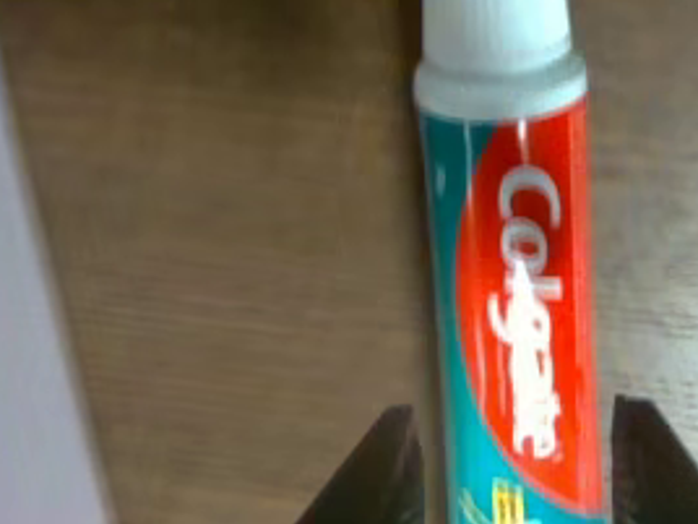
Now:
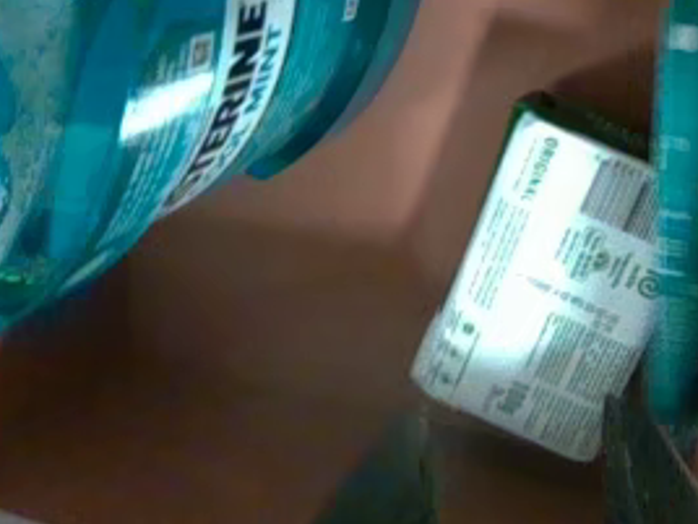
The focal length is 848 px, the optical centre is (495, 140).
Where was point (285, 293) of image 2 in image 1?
out of view
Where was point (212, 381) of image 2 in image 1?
out of view
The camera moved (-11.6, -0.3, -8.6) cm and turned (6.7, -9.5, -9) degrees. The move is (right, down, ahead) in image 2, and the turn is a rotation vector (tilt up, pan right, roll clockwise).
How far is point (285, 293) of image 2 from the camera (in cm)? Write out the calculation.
In image 1: out of view, so can't triangulate
Depth by eye ≈ 26.5 cm
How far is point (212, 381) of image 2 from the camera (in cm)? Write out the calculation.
In image 1: out of view, so can't triangulate
Depth by eye ≈ 27.5 cm
